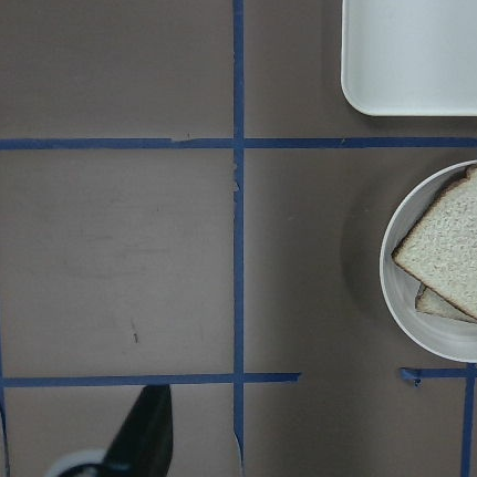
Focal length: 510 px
(1) the bread seen at (476, 238) relative to the jaws, all three axes please
A rough figure will do. Write numbers in words.
Solution: right: seventeen centimetres, up: zero centimetres and forward: thirty-two centimetres
(2) Should the end effector go left or right so it's aligned with the plate seen at (452, 339)?
Solution: right
(3) how far ahead of the gripper tips is the plate seen at (452, 339) along its axis
A rough figure will do. Write numbers in words.
Solution: thirty-four centimetres
